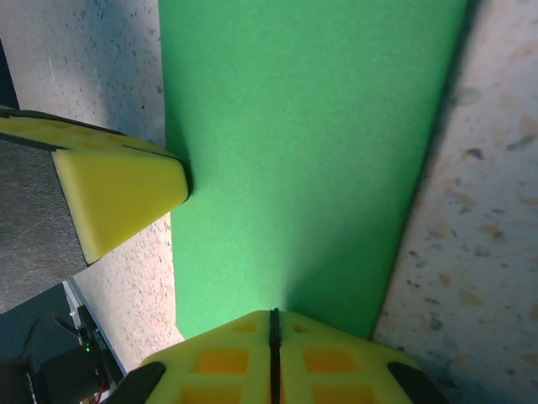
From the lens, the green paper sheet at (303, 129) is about 72 mm away.
